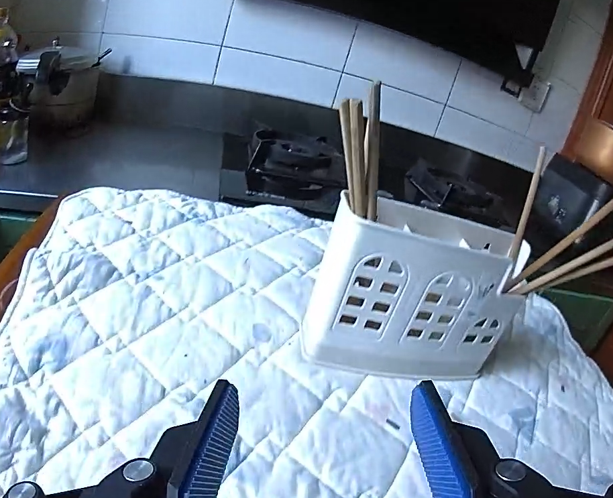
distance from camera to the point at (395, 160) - 1.191 m
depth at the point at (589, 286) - 0.880 m
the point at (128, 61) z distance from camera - 0.951 m
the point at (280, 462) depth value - 0.263 m
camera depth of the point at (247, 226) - 0.565 m
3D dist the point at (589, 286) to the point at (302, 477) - 0.964 m
